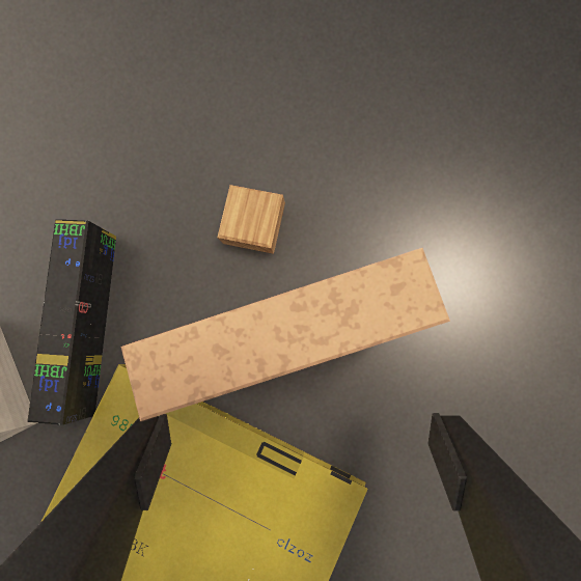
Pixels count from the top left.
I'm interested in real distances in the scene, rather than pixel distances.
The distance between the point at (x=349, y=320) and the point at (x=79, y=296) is 0.142 m.
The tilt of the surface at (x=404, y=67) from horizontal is 0°.
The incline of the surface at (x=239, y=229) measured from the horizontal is 0°.
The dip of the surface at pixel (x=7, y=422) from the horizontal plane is 90°.
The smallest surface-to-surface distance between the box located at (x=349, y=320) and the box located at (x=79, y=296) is 0.058 m.
